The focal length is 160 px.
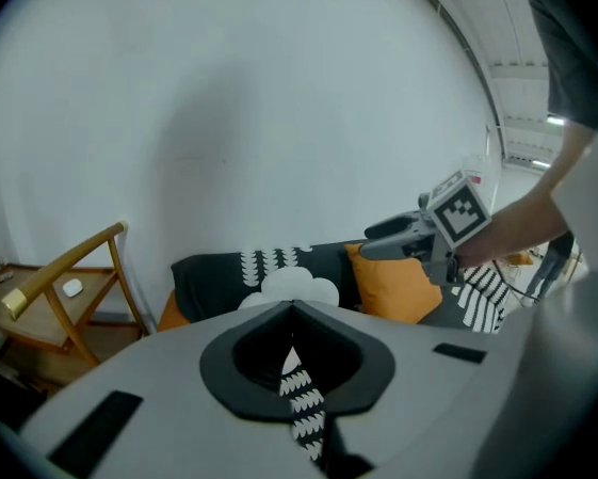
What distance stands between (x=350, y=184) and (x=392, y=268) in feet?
1.154

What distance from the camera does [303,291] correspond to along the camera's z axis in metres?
0.475

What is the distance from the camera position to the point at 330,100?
42.9 cm

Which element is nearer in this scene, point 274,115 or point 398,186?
point 274,115

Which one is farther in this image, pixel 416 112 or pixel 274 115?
pixel 416 112

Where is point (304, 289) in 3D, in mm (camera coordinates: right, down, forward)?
(16, 151, 477)

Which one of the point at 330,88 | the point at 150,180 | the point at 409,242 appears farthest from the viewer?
the point at 330,88

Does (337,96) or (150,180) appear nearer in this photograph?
(150,180)

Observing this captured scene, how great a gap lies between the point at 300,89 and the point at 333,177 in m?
0.315

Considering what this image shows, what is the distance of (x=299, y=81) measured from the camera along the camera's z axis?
368 millimetres

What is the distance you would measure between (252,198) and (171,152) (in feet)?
0.871

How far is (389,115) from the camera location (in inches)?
21.12

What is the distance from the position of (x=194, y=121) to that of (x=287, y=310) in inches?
19.41

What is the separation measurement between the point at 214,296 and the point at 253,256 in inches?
6.50

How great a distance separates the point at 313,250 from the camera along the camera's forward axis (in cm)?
57.5

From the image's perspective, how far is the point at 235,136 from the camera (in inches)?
14.62

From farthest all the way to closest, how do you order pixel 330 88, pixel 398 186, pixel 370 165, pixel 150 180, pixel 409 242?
pixel 398 186 > pixel 370 165 > pixel 330 88 > pixel 150 180 > pixel 409 242

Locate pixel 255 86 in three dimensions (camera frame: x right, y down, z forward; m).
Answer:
(-0.121, -0.430, 0.333)

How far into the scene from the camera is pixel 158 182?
1.096ft

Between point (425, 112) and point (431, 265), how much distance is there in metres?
1.025

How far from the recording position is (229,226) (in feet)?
1.513

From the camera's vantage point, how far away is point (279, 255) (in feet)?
1.713

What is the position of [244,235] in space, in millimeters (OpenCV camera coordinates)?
(-171, -12, 490)
